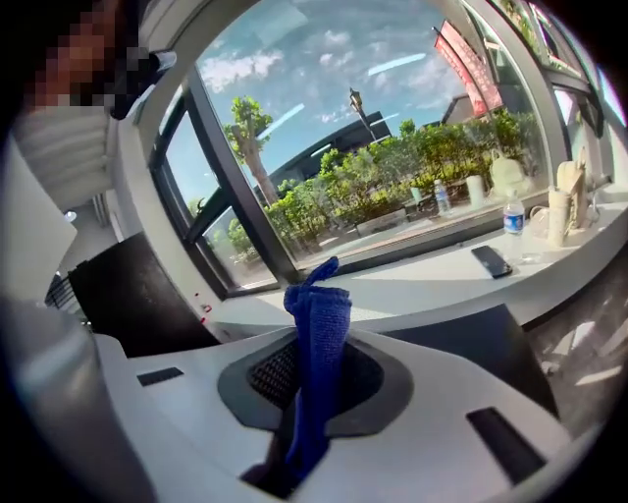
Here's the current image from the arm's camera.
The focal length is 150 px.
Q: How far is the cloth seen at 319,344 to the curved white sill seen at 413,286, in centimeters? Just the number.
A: 49.0
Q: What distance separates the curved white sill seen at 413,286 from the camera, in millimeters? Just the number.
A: 449
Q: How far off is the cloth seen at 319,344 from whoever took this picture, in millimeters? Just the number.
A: 83
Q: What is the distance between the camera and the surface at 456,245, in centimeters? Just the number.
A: 48.4
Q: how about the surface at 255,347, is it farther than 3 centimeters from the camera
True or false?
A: true
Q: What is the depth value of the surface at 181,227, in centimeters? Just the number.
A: 105.0
